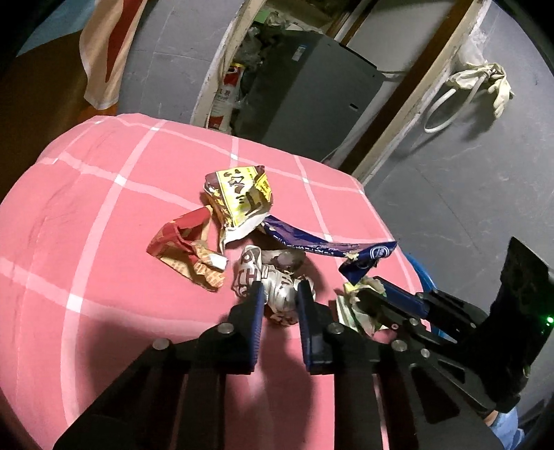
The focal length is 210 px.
The point at 180,211 and the point at 223,338 differ in depth, and the closer of them is the point at 223,338.
The scene depth at the point at 291,316 is 5.0 inches.
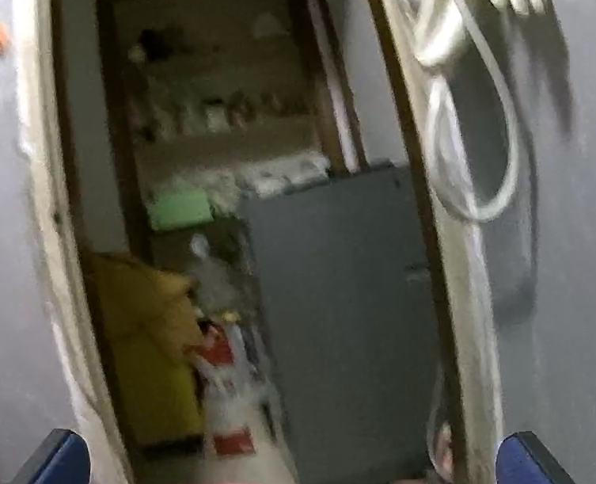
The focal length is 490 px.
The point at 88,218 and the point at 390,182 differ in depth, and the closer of them is the point at 390,182.
The scene depth at the point at 341,392 is 46.4 inches.
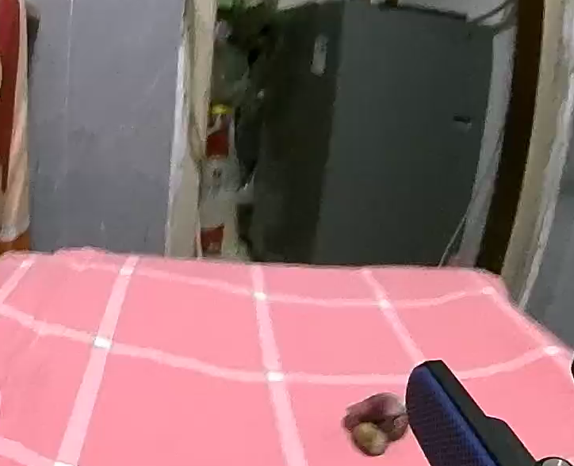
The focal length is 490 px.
The point at 267,363 and the point at 306,214 differ in depth, and the closer of them is the point at 267,363.
The scene depth at the point at 322,177 is 46.0 inches.
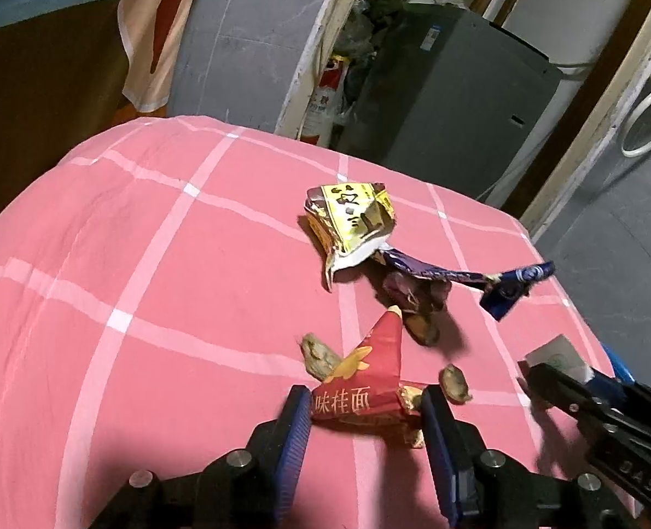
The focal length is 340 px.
The point at 273,459 and the point at 205,365 differ in depth, and the closer of them is the point at 273,459.
The scene depth at the point at 354,399 is 3.9 inches.
